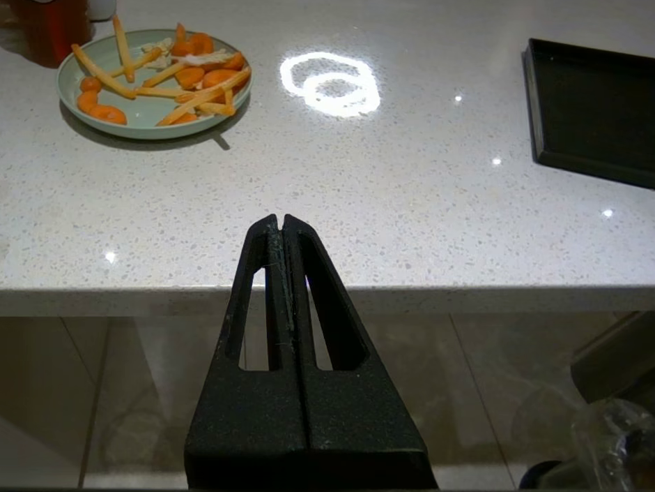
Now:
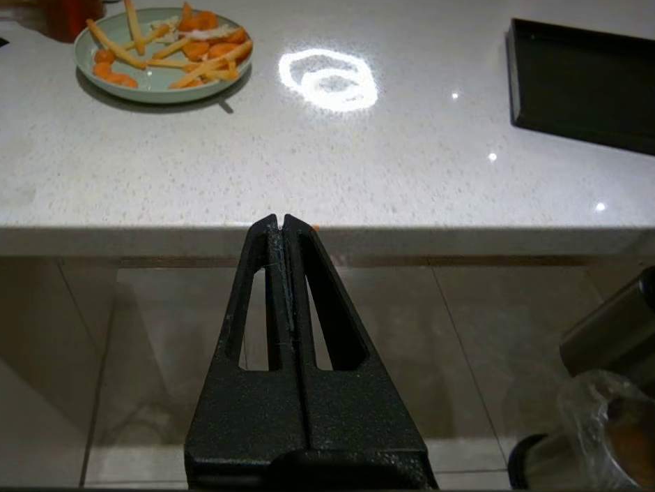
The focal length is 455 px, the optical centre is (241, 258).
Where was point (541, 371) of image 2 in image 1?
[551, 392]
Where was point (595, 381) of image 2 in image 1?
[611, 411]
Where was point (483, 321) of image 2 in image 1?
[491, 339]
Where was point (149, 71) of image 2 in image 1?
[139, 101]
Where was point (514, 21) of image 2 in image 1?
[531, 40]
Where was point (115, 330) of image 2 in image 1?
[111, 349]
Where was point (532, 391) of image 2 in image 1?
[541, 414]
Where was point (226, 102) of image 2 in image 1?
[221, 136]
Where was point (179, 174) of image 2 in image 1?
[169, 224]
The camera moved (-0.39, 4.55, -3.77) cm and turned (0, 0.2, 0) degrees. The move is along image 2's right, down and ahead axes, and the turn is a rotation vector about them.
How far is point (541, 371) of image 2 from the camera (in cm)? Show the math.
In image 1: (551, 392)
Lens distortion: small
Corrected for the turn = (551, 392) rotated by (0, -0.2, 0) degrees = (549, 392)
Shift in y = 392 - 371 = 21 px
Pixels from centre = 392 - 258 = 134 px
Depth = (focal length · move down - pixels from centre · move ahead) / shift = (455 · 4.55 - 134 · (-3.77)) / 21 = (2070.25 - (-505.18)) / 21 = 2575.43 / 21 = 122.6 cm
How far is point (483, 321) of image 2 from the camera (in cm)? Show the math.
In image 1: (491, 339)
Lens distortion: small
Corrected for the turn = (491, 339) rotated by (0, -0.2, 0) degrees = (489, 339)
Shift in y = 339 - 321 = 18 px
Pixels from centre = 339 - 258 = 81 px
Depth = (focal length · move down - pixels from centre · move ahead) / shift = (455 · 4.55 - 81 · (-3.77)) / 18 = (2070.25 - (-305.37)) / 18 = 2375.62 / 18 = 132.0 cm
